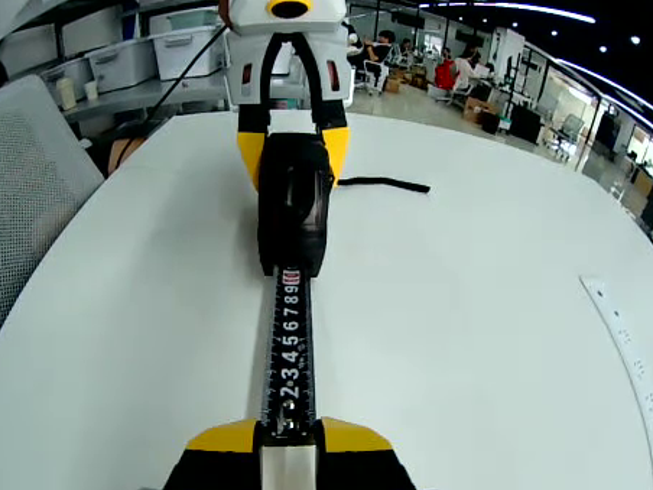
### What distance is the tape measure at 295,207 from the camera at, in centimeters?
18 centimeters

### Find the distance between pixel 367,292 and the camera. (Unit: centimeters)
21 centimeters

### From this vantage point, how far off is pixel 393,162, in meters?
0.40 meters

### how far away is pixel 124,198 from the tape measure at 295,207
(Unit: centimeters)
22 centimeters

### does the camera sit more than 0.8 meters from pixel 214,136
no

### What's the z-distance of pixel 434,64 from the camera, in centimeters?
469 centimeters

